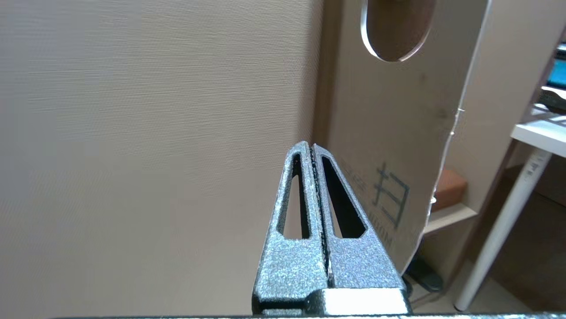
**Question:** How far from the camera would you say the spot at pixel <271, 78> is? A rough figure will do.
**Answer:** 18 centimeters.

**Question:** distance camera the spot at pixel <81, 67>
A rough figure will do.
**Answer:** 14 centimeters.

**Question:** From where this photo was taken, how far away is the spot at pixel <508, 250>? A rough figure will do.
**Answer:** 126 centimeters.

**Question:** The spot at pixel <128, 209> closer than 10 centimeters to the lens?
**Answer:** Nope.

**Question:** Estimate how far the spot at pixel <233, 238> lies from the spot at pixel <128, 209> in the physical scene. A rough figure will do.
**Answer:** 8 centimeters.

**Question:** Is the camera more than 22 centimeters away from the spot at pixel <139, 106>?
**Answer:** Nope.

